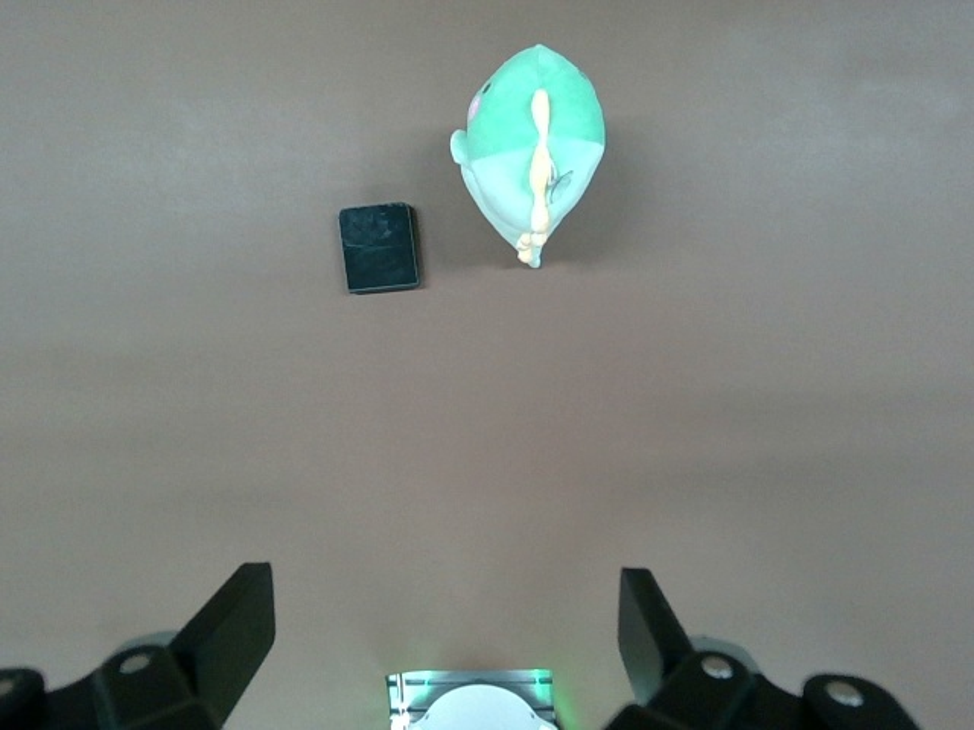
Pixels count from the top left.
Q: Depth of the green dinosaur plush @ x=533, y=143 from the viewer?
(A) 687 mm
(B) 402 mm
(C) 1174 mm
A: (B)
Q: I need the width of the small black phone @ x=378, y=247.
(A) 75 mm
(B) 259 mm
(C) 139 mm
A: (A)
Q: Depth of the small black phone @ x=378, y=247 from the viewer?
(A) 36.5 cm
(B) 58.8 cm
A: (B)
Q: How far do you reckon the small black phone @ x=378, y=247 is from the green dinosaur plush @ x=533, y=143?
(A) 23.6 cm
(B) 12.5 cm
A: (A)
